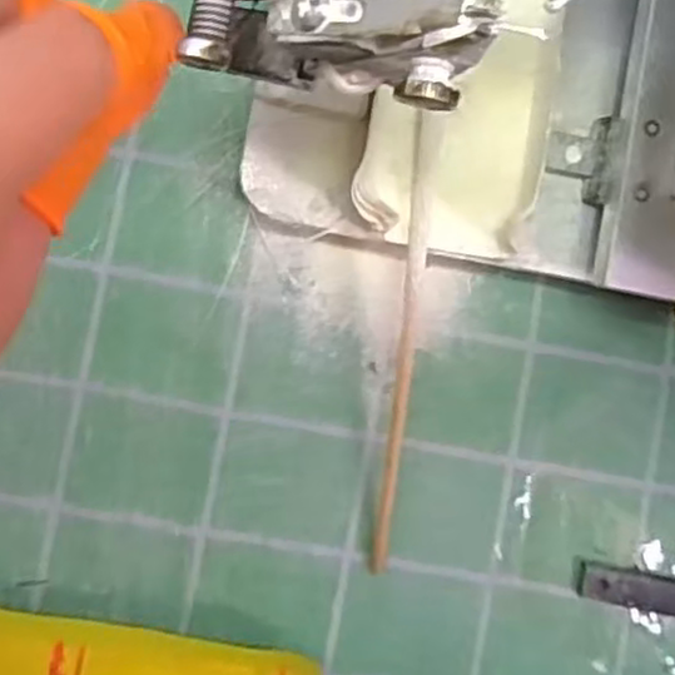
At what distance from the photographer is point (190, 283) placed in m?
0.284

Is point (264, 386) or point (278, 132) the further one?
point (264, 386)

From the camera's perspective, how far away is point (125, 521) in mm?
292

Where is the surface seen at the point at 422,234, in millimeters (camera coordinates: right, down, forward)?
(25, -32, 266)

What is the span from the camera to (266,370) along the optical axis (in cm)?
29.2

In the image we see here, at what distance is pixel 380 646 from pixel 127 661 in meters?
0.083

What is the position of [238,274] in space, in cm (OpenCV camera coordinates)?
(-3.3, -2.2, 28.6)

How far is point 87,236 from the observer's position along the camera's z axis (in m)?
0.280

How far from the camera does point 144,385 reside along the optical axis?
0.286 m

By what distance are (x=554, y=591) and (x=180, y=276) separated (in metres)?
0.161

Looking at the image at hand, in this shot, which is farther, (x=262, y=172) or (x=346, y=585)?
(x=346, y=585)

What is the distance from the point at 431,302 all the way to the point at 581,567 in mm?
100

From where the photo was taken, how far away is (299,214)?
0.267 meters

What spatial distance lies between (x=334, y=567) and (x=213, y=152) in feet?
0.464

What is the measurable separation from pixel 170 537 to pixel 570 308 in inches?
5.94

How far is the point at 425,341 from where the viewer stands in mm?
300

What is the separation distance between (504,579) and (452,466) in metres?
0.040

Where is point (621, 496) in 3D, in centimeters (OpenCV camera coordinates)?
(9.4, 5.0, 31.6)

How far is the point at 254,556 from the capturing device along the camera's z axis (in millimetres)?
301

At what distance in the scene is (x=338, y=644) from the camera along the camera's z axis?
307 millimetres

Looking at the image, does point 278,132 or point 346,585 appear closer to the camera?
point 278,132
